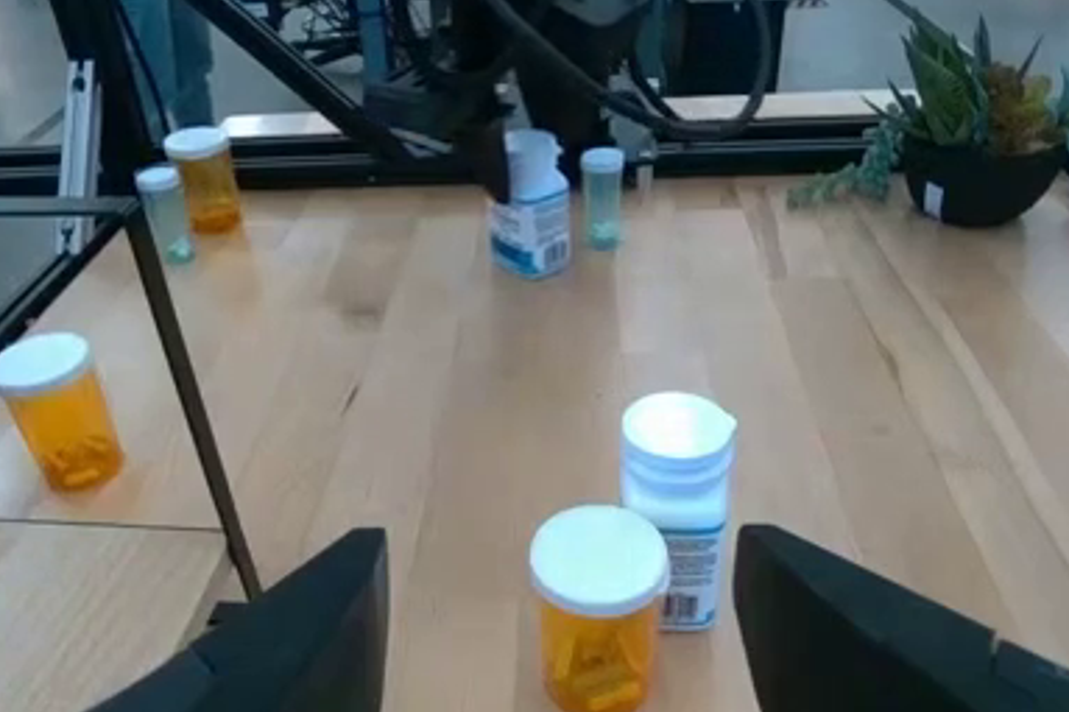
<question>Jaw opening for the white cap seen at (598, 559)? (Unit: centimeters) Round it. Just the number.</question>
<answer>4</answer>
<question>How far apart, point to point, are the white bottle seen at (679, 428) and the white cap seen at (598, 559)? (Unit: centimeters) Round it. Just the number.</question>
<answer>6</answer>
